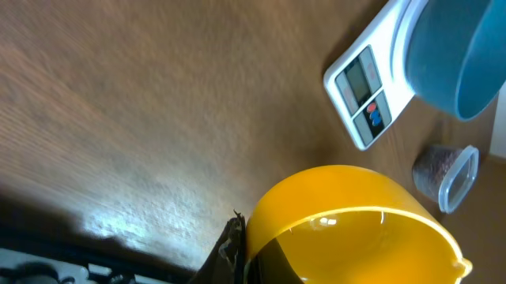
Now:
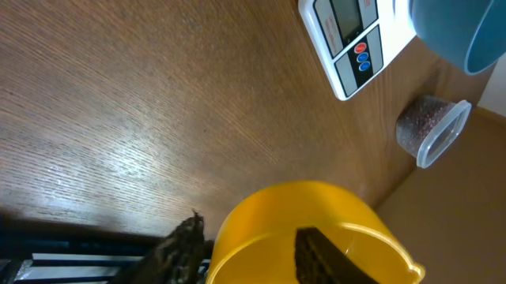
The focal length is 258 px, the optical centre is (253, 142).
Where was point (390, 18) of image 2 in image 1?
[391, 84]
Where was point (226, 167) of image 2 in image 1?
hidden
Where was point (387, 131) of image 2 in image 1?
[405, 178]
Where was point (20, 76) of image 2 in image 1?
[154, 137]
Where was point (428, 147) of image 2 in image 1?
[447, 190]
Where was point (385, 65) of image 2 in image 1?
[393, 119]
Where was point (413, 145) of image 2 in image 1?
[433, 190]
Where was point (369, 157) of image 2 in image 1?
hidden
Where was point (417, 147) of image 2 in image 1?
[437, 191]
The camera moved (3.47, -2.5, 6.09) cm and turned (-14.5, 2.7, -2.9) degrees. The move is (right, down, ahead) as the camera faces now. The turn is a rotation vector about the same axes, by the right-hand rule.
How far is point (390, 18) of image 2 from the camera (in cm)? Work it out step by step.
Match in image 1: (391, 84)
Lens distortion: small
Corrected for the turn = (391, 84) rotated by (14.5, -2.7, 2.9) degrees = (392, 20)
Disparity in x = 392 − 390 = 2 px, too small to triangulate
Depth by eye ≈ 24.8 cm
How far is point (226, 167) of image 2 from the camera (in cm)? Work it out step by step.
Match in image 1: hidden, so can't triangulate
Depth by eye ≈ 27.4 cm
